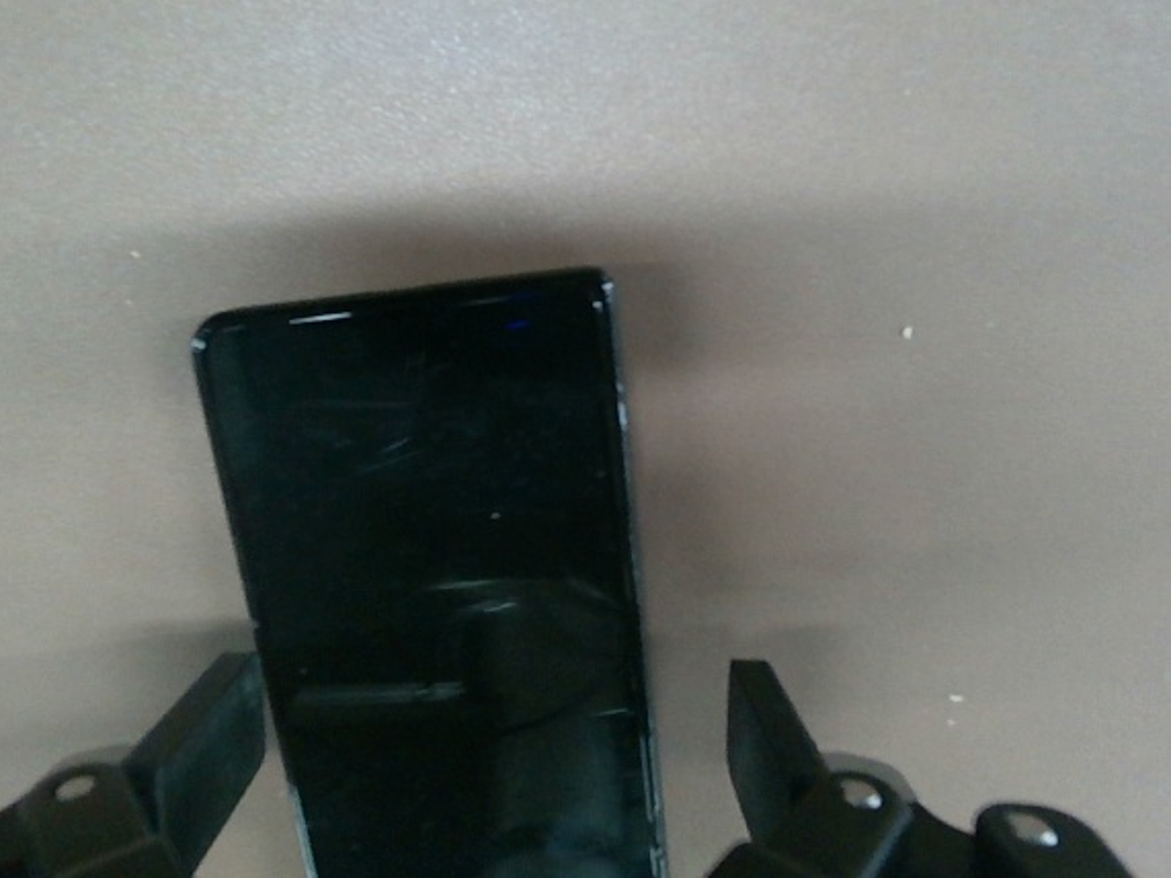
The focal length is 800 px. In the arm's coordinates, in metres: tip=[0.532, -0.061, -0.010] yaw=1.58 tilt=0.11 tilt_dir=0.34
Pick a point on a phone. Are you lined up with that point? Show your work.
Phone: pixel (419, 446)
Spot straight below the gripper: (502, 677)
Offset right in the picture ~ -0.011 m
Offset up in the picture ~ 0.056 m
Picture right, in the arm's axes = (cos(yaw), sin(yaw)) = (cos(1.58), sin(1.58)) = (-0.009, 1.000)
Picture up, in the arm's axes = (-sin(yaw), cos(yaw)) = (-1.000, -0.009)
Move = offset right * picture right + offset up * picture up = -0.011 * (-0.009, 1.000) + 0.056 * (-1.000, -0.009) = (-0.056, -0.012) m
Goal = tip + move = (0.532, -0.061) + (-0.056, -0.012) = (0.476, -0.073) m
Length of the move = sqrt((-0.056)**2 + (-0.012)**2) = 0.057 m
Lined up (within 0.02 m)? 0.057 >= 0.02, so no
